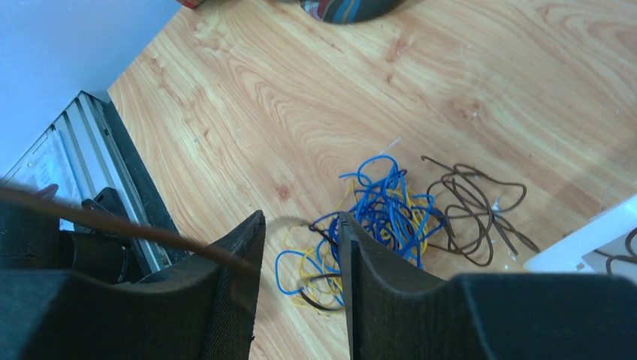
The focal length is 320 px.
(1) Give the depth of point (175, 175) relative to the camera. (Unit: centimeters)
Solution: Around 36.6 centimeters.
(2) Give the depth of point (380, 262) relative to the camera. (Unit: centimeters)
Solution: I'd estimate 8.7 centimeters.
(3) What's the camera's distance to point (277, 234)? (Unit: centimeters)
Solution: Estimated at 29.0 centimeters.
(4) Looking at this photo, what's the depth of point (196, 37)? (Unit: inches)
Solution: Roughly 16.8 inches from the viewpoint.
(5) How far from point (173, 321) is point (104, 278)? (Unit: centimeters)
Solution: Roughly 32.5 centimeters in a straight line.
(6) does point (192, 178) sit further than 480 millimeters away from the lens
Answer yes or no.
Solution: No
